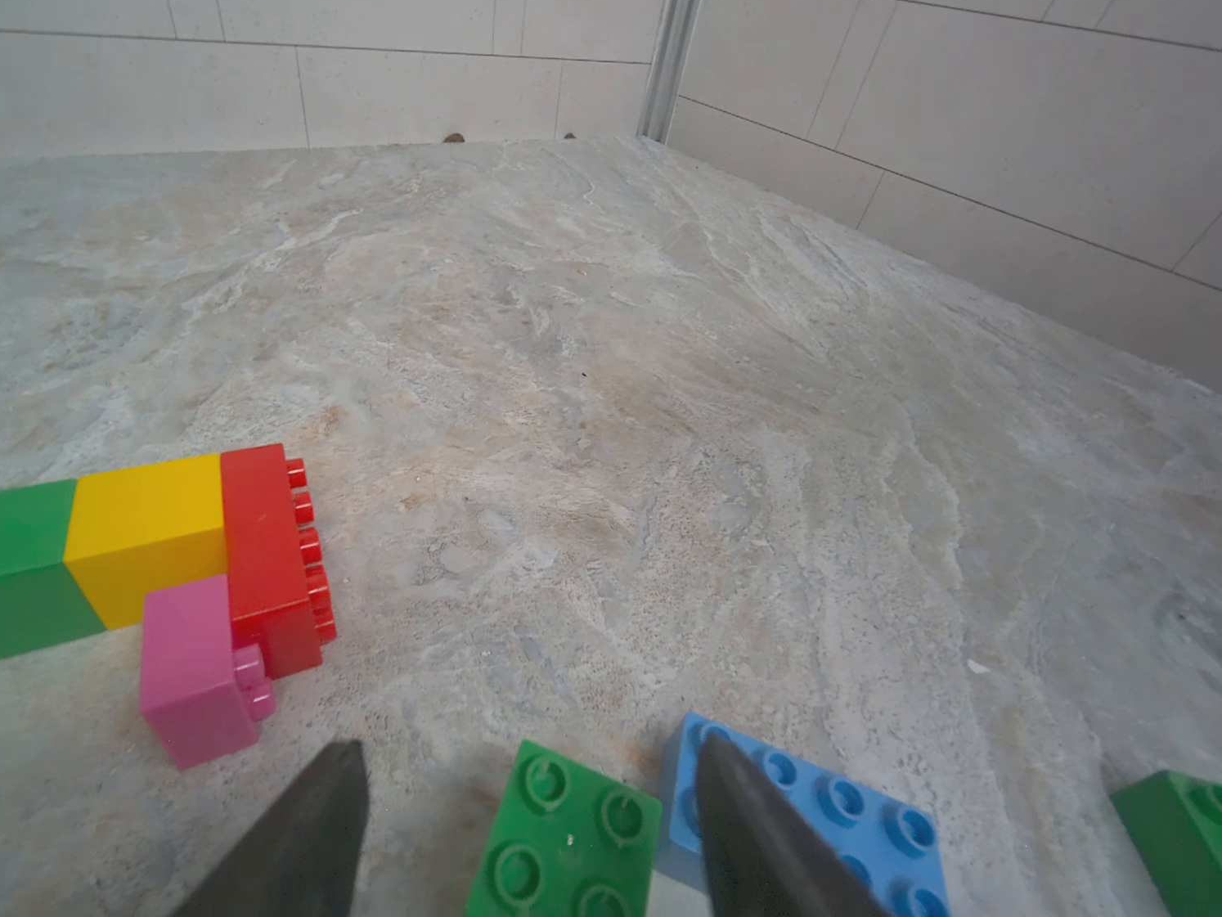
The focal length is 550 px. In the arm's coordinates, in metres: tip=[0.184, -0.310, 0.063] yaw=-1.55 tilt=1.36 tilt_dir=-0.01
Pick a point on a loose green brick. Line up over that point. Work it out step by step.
Loose green brick: at (564, 841)
Spot straight below the gripper: (517, 816)
Offset right in the image ~ 0.010 m
Offset up in the image ~ -0.004 m
Image right, in the arm's axes = (cos(yaw), sin(yaw)) = (cos(-1.55), sin(-1.55)) = (0.021, -1.000)
Image up, in the arm's axes = (-sin(yaw), cos(yaw)) = (1.000, 0.021)
Move = offset right * image right + offset up * image up = 0.010 * (0.021, -1.000) + (-0.004) * (1.000, 0.021) = (-0.004, -0.010) m
Goal = tip + move = (0.184, -0.310) + (-0.004, -0.010) = (0.180, -0.320) m
Distance to move = sqrt((-0.004)**2 + (-0.010)**2) = 0.011 m
Already lined up (within 0.02 m)? 0.011 < 0.02, so yes
